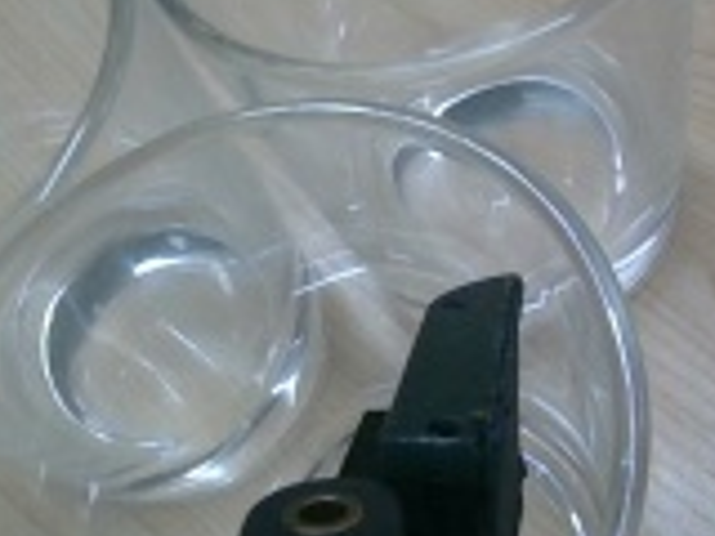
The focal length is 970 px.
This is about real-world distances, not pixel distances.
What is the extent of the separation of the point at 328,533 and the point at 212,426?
0.387 ft

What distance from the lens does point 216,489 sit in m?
0.185

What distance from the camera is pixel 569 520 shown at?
16.1 centimetres

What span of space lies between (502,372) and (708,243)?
0.107 meters

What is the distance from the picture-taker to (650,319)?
6.79 inches

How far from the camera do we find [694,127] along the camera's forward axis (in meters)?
0.188

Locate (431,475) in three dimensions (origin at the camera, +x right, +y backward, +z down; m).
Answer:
(0.006, -0.074, 0.016)

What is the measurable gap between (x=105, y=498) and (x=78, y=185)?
3.67 inches

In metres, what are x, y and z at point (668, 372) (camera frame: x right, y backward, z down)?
(0.055, -0.167, 0.019)

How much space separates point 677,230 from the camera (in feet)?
0.587

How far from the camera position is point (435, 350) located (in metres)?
0.088

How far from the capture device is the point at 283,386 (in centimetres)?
18.7

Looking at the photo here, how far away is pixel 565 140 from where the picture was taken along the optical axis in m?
0.165

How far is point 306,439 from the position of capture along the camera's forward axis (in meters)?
0.185

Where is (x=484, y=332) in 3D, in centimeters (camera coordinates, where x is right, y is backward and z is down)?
(1.2, -9.0, 0.6)
